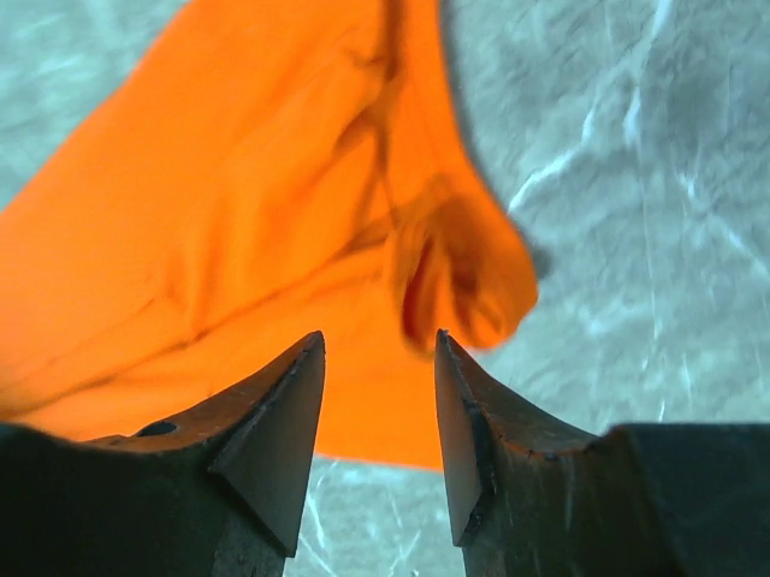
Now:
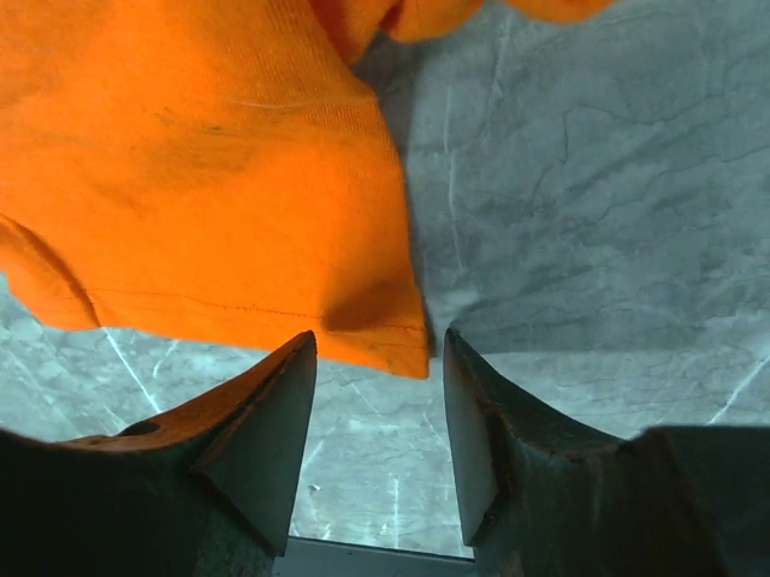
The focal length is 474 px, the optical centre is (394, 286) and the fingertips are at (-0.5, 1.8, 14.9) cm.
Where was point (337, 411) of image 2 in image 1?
[428, 506]
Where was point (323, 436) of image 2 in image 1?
[419, 526]
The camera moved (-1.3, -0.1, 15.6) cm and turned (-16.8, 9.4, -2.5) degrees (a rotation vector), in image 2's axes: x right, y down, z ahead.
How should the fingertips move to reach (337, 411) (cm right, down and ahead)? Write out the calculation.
In image 1: (428, 506)
Lens distortion: small
With the camera's turn undone = (428, 506) rotated by (16.8, -9.4, 2.5) degrees = (344, 353)
Parallax in y = 353 − 411 = -58 px
Pixels from centre = 353 − 286 = 67 px
Depth = (focal length × move down − pixels from centre × move ahead) / parallax = (474 × (-0.1) − 67 × 15.6) / (-58) = (-47.4 − 1045.2) / (-58) = -1092.6 / (-58) = 18.8 cm
Right of the camera = (x − centre x) × depth / focal length = (337 − 394) × 18.8 / 474 = -2.3 cm
Down from the camera = (y − centre y) × depth / focal length = (411 − 286) × 18.8 / 474 = 5.0 cm
From the fingertips = (right, down, depth) − fingertips = (-2.3, 5.0, 18.8) − (-0.5, 1.8, 14.9) = (-1.8, 3.2, 3.9) cm
Between the fingers? no
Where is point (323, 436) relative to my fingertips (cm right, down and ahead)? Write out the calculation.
In image 1: (419, 526)
Lens distortion: small
With the camera's turn undone = (419, 526) rotated by (16.8, -9.4, 2.5) degrees = (335, 370)
Parallax in y = 370 − 436 = -66 px
Pixels from centre = 370 − 286 = 84 px
Depth = (focal length × move down − pixels from centre × move ahead) / parallax = (474 × (-0.1) − 84 × 15.6) / (-66) = (-47.4 − 1310.4) / (-66) = -1357.8 / (-66) = 20.6 cm
Right of the camera = (x − centre x) × depth / focal length = (323 − 394) × 20.6 / 474 = -3.1 cm
Down from the camera = (y − centre y) × depth / focal length = (436 − 286) × 20.6 / 474 = 6.5 cm
From the fingertips = (right, down, depth) − fingertips = (-3.1, 6.5, 20.6) − (-0.5, 1.8, 14.9) = (-2.6, 4.7, 5.7) cm
Between the fingers? no
